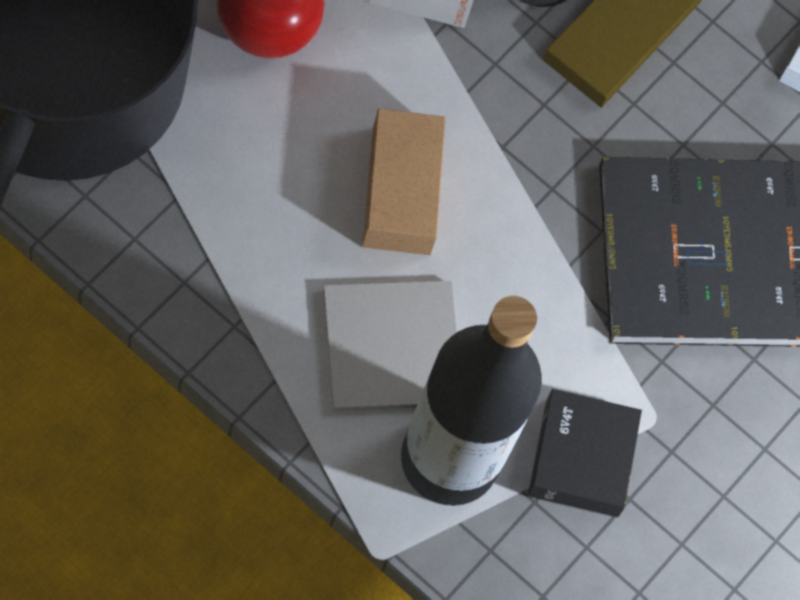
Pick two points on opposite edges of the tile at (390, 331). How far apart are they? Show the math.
Real size ≈ 10.0 cm
Opposite edges: (388, 283), (394, 408)
Size in pixels = sqrt((394 - 388)^2 + (408 - 283)^2) = 125 px
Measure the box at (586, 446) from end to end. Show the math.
Real size ≈ 8.4 cm
Opposite edges: (575, 507), (596, 399)
Size in pixels = sqrt((596 - 575)^2 + (507 - 399)^2) = 110 px
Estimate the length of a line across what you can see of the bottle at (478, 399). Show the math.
Real size ≈ 7.4 cm
Opposite edges: (429, 375), (524, 423)
Size in pixels = sqrt((524 - 429)^2 + (423 - 375)^2) = 106 px
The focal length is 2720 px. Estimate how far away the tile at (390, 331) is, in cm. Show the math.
Distance from the camera = focal length * real size / size in pixels = 2720 * 10.0 / 125 = 217.6 cm
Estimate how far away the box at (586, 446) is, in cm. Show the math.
Distance from the camera = focal length * real size / size in pixels = 2720 * 8.4 / 110 = 207.7 cm
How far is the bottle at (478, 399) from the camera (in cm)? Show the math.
Distance from the camera = focal length * real size / size in pixels = 2720 * 7.4 / 106 = 189.9 cm
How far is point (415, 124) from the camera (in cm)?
210.9
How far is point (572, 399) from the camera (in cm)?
205.6
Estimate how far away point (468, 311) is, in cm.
209.9
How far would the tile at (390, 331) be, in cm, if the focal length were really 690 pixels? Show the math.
Distance from the camera = focal length * real size / size in pixels = 690 * 10.0 / 125 = 55.2 cm
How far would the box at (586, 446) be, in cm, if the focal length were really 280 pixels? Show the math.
Distance from the camera = focal length * real size / size in pixels = 280 * 8.4 / 110 = 21.4 cm
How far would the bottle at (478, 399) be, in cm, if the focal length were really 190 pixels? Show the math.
Distance from the camera = focal length * real size / size in pixels = 190 * 7.4 / 106 = 13.3 cm
